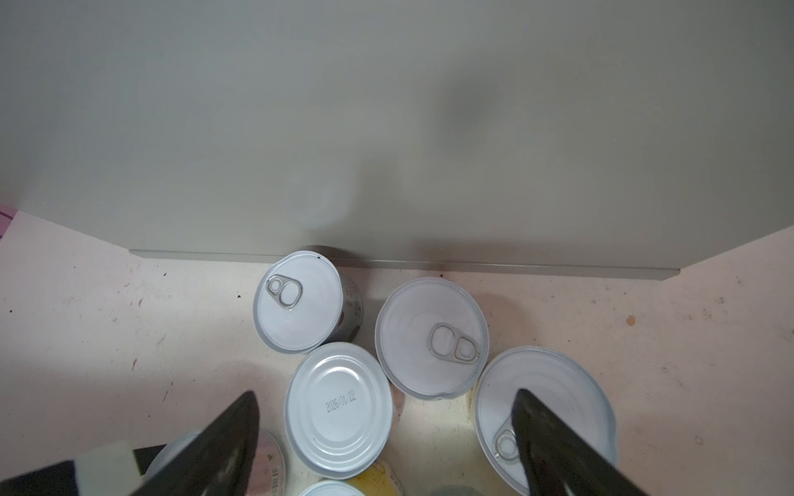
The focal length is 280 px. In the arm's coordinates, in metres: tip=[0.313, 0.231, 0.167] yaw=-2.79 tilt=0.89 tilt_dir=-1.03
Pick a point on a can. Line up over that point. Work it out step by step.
Can: at (431, 327)
Where the gripper would land: (410, 390)
Error right in the picture ≈ 0.015 m
Error up in the picture ≈ 0.036 m
Picture right, in the arm's axes = (cos(yaw), sin(yaw)) = (cos(-2.79), sin(-2.79)) = (-0.939, -0.344)
Picture up, in the arm's axes = (-sin(yaw), cos(yaw)) = (0.344, -0.939)
Move = error right × picture right + error up × picture up = 0.015 × (-0.939, -0.344) + 0.036 × (0.344, -0.939) = (-0.002, -0.039) m
Target = tip + move = (0.313, 0.231) + (-0.002, -0.039) = (0.311, 0.192) m
Length of the move = √((-0.002)² + (-0.039)²) = 0.039 m
Lined up already (within 0.02 m)? 0.039 ≥ 0.02, so no
